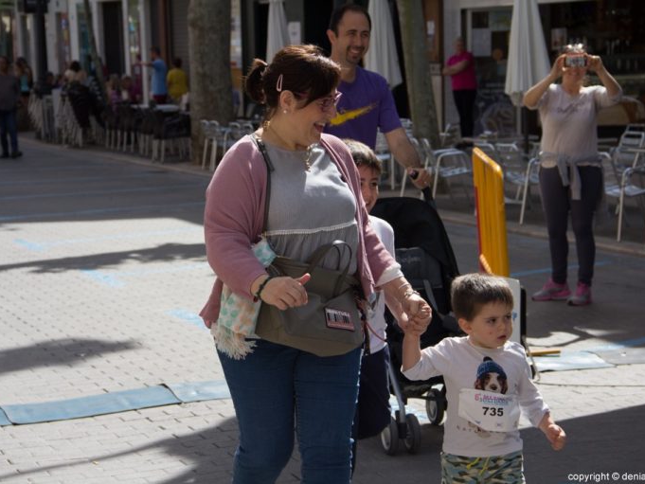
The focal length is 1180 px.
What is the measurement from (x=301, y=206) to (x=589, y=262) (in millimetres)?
5496

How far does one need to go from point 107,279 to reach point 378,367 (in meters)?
6.25

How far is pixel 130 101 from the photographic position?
26.4 meters

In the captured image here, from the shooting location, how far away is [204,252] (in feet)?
38.2

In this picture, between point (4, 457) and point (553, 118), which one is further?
point (553, 118)

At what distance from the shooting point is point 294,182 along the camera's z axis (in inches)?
146

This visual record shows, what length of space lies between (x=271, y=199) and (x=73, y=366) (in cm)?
405

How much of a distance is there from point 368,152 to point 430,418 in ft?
5.73

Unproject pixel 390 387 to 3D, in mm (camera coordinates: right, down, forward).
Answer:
(319, 683, 5534)

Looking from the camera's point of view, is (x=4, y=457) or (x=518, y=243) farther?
(x=518, y=243)

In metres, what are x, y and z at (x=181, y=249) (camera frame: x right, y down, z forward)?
(-1.43, 0.08, 11.94)

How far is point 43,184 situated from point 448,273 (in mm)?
13794

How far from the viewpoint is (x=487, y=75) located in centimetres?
2168

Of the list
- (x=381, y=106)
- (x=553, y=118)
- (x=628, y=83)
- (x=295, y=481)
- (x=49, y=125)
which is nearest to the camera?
(x=295, y=481)

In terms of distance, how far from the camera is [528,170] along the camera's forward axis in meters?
12.8

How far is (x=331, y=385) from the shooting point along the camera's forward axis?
3.76 m

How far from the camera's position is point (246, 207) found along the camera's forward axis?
3.65m

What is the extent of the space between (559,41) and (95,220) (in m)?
9.44

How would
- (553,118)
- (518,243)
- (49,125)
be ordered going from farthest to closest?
(49,125), (518,243), (553,118)

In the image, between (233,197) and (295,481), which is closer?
(233,197)

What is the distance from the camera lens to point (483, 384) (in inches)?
161

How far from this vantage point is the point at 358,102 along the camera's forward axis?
246 inches

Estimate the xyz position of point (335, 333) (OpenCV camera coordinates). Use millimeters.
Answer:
(41, 283, 3639)
